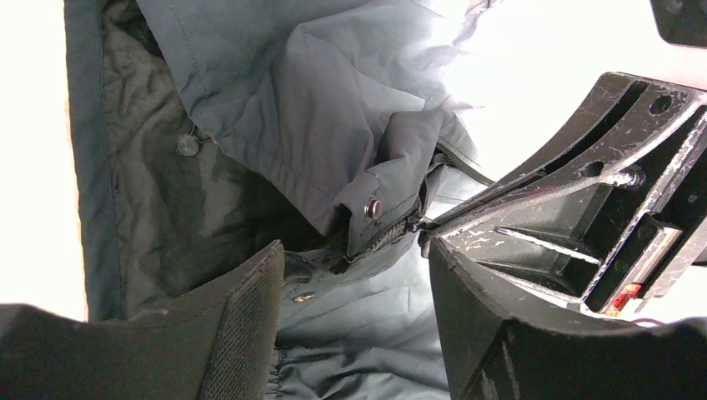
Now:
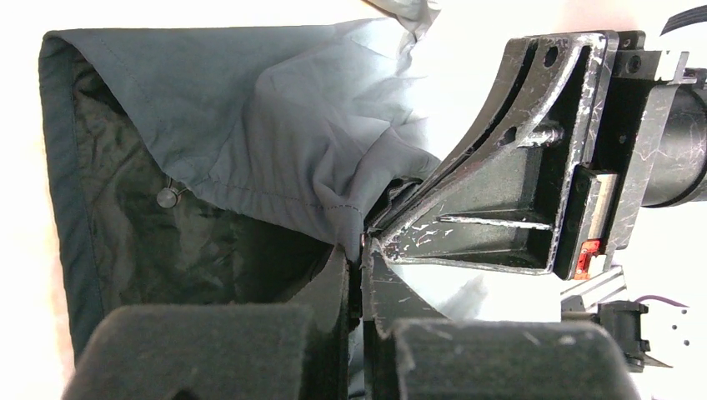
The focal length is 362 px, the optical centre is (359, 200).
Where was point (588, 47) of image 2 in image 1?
moved
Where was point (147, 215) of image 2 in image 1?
[172, 174]
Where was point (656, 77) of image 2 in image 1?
moved
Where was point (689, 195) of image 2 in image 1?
moved
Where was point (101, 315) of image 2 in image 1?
[118, 274]
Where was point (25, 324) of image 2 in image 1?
[41, 275]
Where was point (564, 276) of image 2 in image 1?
moved
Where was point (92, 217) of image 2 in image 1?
[115, 170]
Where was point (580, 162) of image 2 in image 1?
moved
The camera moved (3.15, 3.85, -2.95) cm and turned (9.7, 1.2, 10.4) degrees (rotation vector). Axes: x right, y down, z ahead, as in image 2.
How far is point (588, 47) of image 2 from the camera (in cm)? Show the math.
In image 1: it moved, so can't triangulate
Depth: about 12.6 cm
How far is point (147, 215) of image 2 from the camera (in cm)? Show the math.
In image 1: (172, 174)
Lens distortion: small
Without the rotation = (172, 174) rotated by (-9.7, -1.2, -10.4) degrees = (164, 271)
Shift in y = 271 - 215 = 56 px
Pixels from centre = 271 - 200 = 71 px
Depth = (focal length * move down - pixels from centre * move ahead) / shift = (362 * 3.85 - 71 * (-2.95)) / 56 = (1393.7 - (-209.45)) / 56 = 1603.15 / 56 = 28.6 cm
